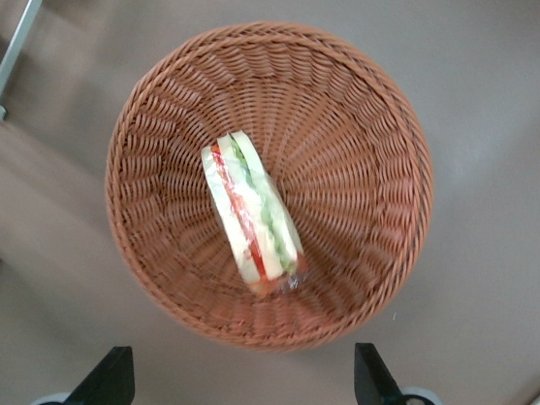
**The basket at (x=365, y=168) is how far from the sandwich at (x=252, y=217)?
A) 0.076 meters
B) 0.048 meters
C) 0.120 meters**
C) 0.120 meters

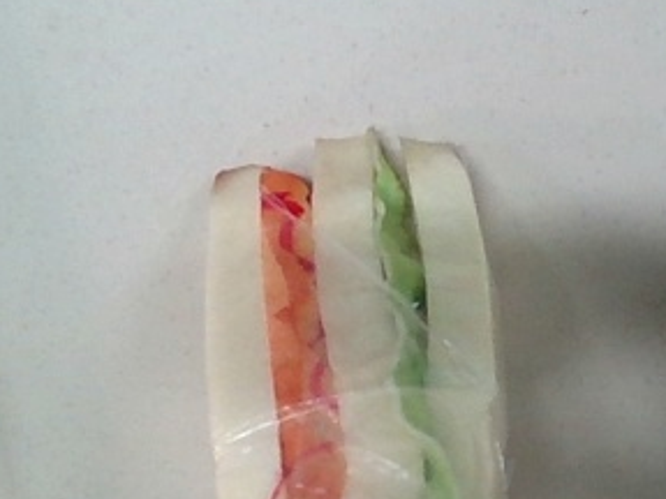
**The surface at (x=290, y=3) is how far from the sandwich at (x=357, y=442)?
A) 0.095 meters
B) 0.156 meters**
A) 0.095 meters

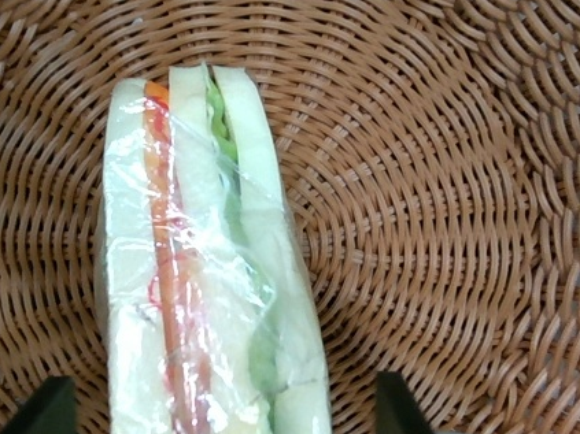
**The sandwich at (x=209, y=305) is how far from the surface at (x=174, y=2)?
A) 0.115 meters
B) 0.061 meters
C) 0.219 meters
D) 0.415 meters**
A) 0.115 meters

